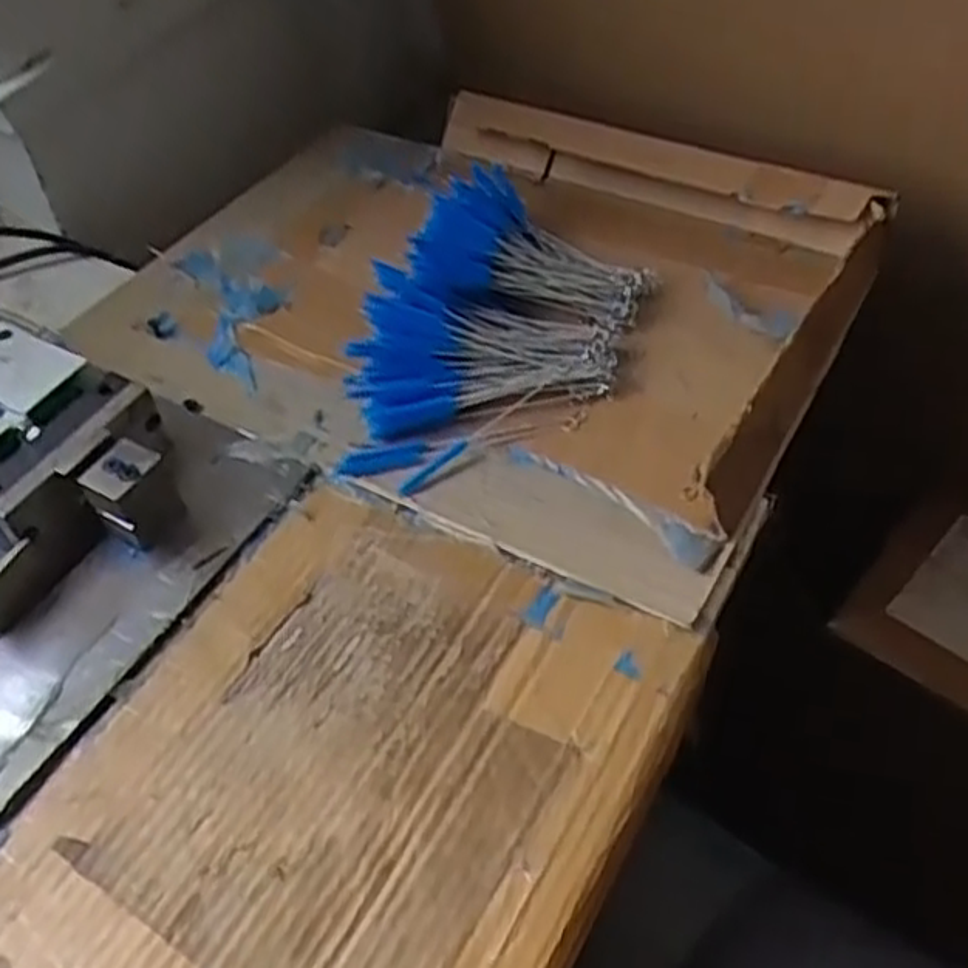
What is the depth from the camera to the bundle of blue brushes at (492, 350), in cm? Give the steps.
Edges: (524, 208), (336, 475)
Actual span parallel to the image plane ≈ 17.7 cm
Span in pixels = √((524 - 336)² + (475 - 208)²) = 327 px
Focal length ≈ 980 px
Distance = focal length · actual span / span in pixels = 980 · 17.7 / 327 = 53.0 cm
